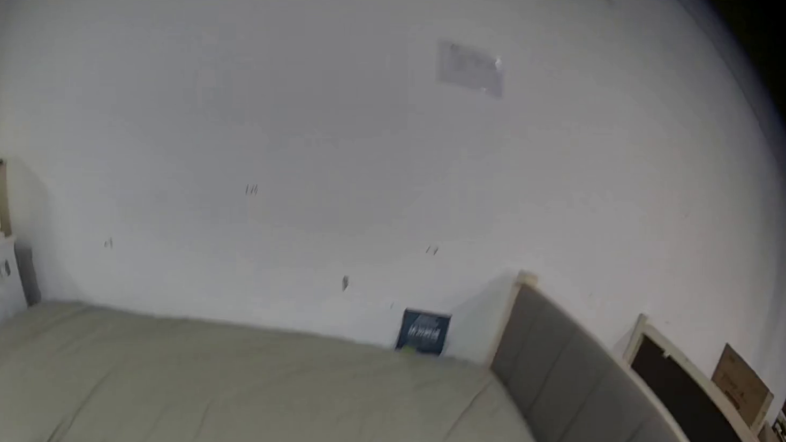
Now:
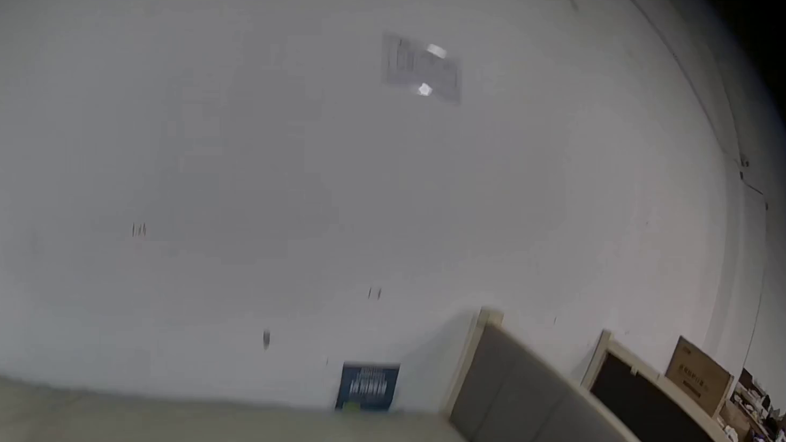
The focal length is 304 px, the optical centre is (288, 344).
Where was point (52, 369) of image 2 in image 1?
[161, 303]
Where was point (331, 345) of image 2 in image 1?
[395, 291]
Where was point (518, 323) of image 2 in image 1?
[554, 291]
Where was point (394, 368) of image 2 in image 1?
[446, 318]
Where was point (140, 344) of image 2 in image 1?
[243, 282]
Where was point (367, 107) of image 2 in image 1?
[423, 107]
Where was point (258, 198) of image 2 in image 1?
[343, 174]
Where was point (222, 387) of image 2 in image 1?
[306, 321]
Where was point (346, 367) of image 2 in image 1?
[407, 311]
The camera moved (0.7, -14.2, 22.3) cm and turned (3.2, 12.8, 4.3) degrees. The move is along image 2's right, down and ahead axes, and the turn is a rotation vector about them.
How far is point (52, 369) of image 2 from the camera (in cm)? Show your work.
In image 1: (161, 303)
Lens distortion: too large to triangulate
Estimated depth: about 81.2 cm
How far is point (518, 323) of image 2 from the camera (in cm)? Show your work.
In image 1: (554, 291)
Lens distortion: too large to triangulate
Estimated depth: about 81.5 cm
